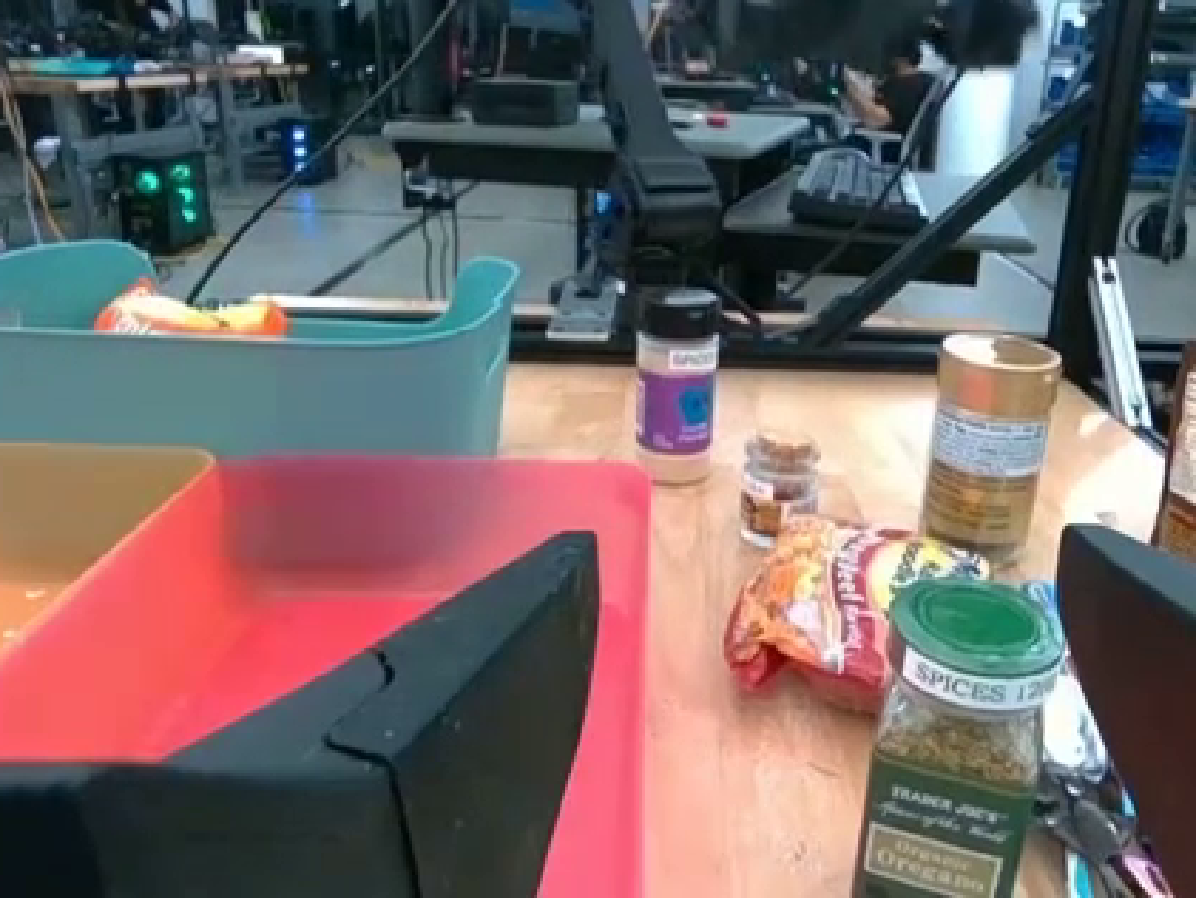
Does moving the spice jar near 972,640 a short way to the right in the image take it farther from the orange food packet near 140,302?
yes

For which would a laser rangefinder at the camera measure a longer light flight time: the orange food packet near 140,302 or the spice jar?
the orange food packet

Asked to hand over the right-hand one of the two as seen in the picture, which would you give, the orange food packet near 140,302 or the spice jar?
the spice jar

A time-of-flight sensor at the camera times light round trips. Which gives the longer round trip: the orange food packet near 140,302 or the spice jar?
the orange food packet

